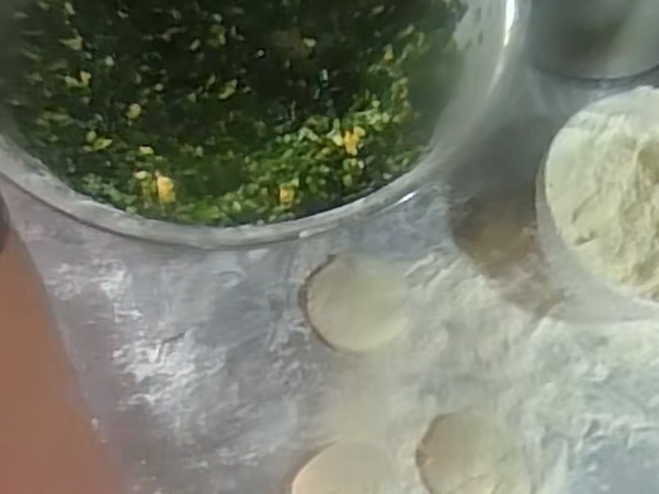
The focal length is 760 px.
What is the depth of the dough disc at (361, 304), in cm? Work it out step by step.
Opposite edges: (302, 298), (407, 298)
Actual size ≈ 7.4 cm
Size in pixels = 407 - 302 = 105 px
Depth = focal length · actual size / size in pixels = 760 · 7.4 / 105 = 53.6 cm
